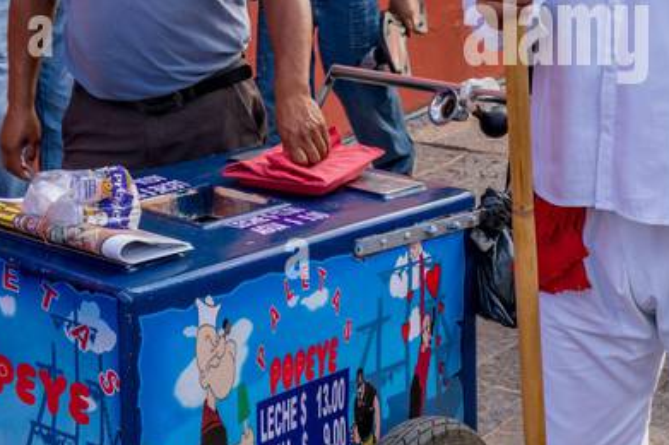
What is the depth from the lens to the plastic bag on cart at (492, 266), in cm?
347.1
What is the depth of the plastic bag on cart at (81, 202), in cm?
304.7
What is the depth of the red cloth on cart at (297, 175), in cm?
341.6
